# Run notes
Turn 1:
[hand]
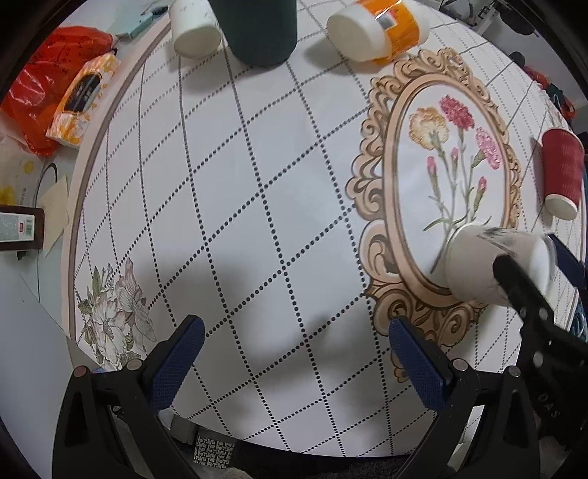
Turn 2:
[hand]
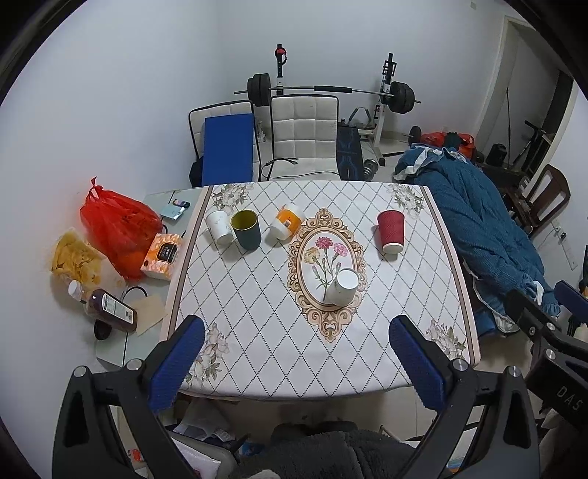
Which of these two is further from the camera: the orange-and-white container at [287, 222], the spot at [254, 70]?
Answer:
The spot at [254, 70]
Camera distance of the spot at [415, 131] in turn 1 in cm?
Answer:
16.4 cm
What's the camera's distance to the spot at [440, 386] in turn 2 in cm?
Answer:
5.7 cm
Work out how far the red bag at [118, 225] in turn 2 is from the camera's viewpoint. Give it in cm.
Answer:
50.2 cm
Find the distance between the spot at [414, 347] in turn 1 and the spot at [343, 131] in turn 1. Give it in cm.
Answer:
16.5 cm
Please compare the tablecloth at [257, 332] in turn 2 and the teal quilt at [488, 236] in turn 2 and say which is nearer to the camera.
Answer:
The tablecloth
